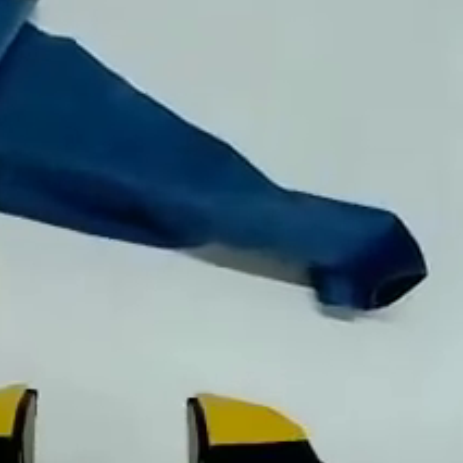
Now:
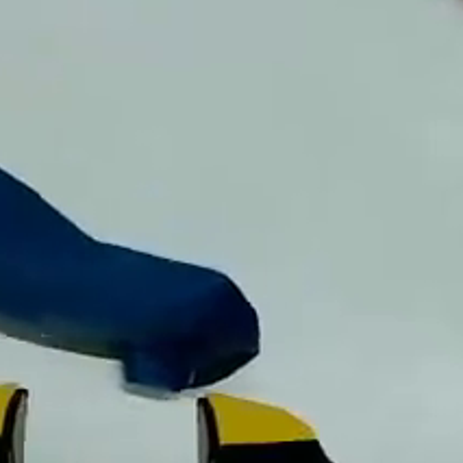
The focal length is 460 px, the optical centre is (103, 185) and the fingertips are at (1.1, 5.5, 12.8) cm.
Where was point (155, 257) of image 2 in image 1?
[335, 201]
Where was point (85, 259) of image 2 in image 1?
[278, 203]
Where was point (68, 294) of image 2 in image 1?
[268, 231]
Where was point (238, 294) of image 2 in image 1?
[403, 229]
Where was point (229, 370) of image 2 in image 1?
[403, 290]
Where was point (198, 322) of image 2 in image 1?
[376, 252]
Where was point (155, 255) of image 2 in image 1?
[334, 199]
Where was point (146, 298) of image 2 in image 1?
[333, 234]
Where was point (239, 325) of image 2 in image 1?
[408, 254]
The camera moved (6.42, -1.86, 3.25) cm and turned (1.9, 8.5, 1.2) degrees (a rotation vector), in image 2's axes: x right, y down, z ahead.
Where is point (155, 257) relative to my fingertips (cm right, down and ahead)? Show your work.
In image 1: (335, 201)
Lens distortion: too large to triangulate
Estimated depth ≈ 20.0 cm
Right of the camera = (x - centre x) × depth / focal length = (155 - 103) × 20.0 / 460 = 2.3 cm
Down from the camera = (y - centre y) × depth / focal length = (257 - 185) × 20.0 / 460 = 3.1 cm
Offset = (right, down, depth) - fingertips = (2.3, 3.1, 20.0) - (1.1, 5.5, 12.8) = (1.2, -2.4, 7.2) cm
Would closing now pinch that exact spot? no
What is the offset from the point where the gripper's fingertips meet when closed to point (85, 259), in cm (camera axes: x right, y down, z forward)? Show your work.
In image 1: (278, 203)
Lens distortion: too large to triangulate
Estimated depth ≈ 20.0 cm
Right of the camera = (x - centre x) × depth / focal length = (85 - 103) × 20.0 / 460 = -0.8 cm
Down from the camera = (y - centre y) × depth / focal length = (259 - 185) × 20.0 / 460 = 3.2 cm
Offset = (right, down, depth) - fingertips = (-0.8, 3.2, 20.0) - (1.1, 5.5, 12.8) = (-1.9, -2.3, 7.2) cm
Would closing now pinch that exact spot? no
